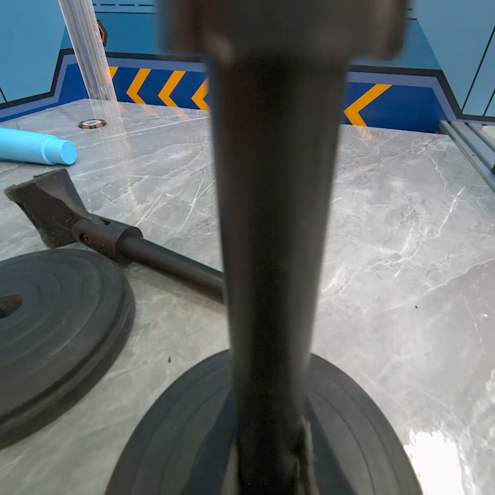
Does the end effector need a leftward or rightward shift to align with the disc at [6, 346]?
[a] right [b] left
[b] left
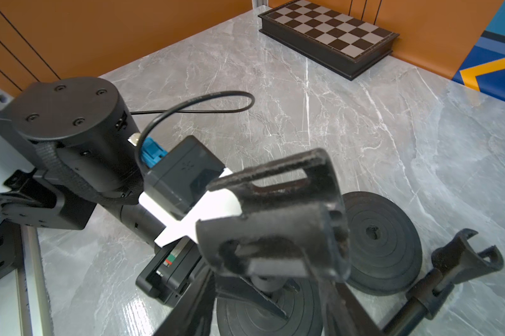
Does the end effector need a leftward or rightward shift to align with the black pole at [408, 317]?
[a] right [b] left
[a] right
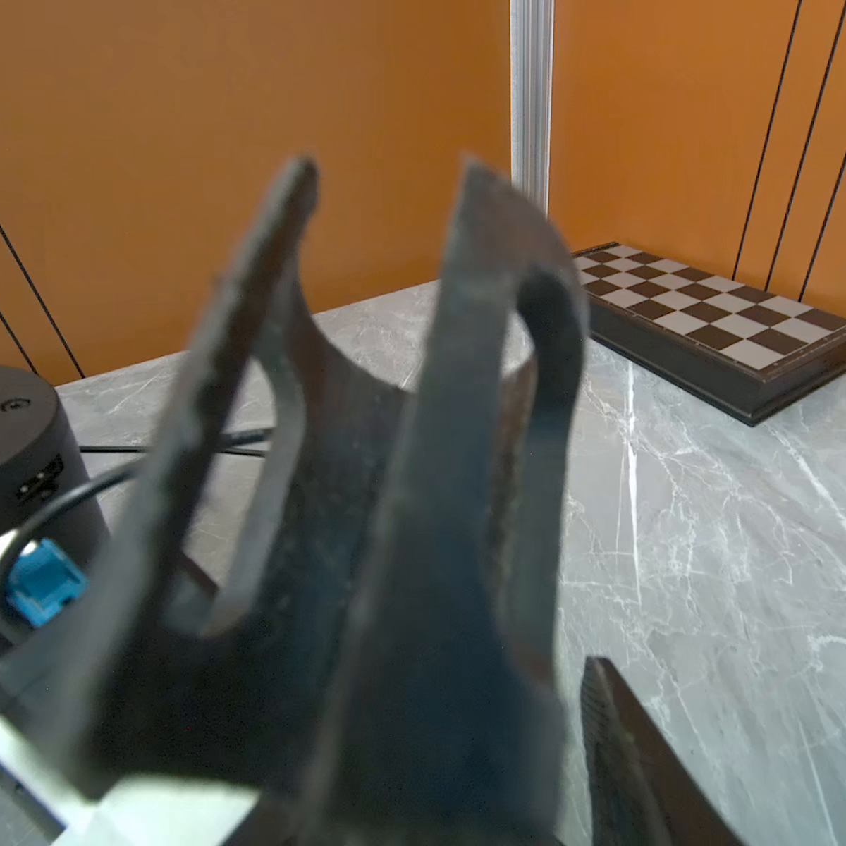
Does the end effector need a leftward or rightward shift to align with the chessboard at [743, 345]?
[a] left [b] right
[b] right
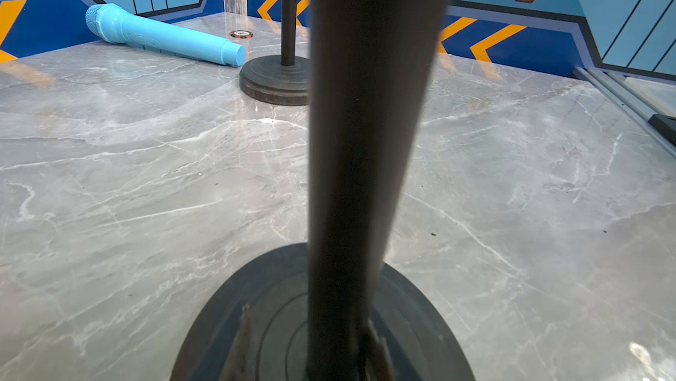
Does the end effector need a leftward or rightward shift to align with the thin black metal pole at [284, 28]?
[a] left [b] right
[a] left
